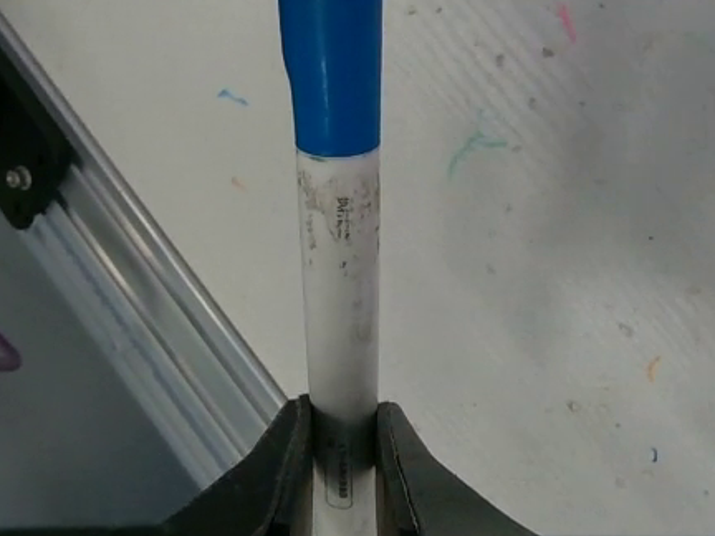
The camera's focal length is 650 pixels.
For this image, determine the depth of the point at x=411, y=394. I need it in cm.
27.1 cm
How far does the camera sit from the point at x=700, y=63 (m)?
0.187 m
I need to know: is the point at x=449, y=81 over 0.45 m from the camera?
No
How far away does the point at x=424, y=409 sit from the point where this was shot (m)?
0.270 m
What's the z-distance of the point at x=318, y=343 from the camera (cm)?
12.7 cm
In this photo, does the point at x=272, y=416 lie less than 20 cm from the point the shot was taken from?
No
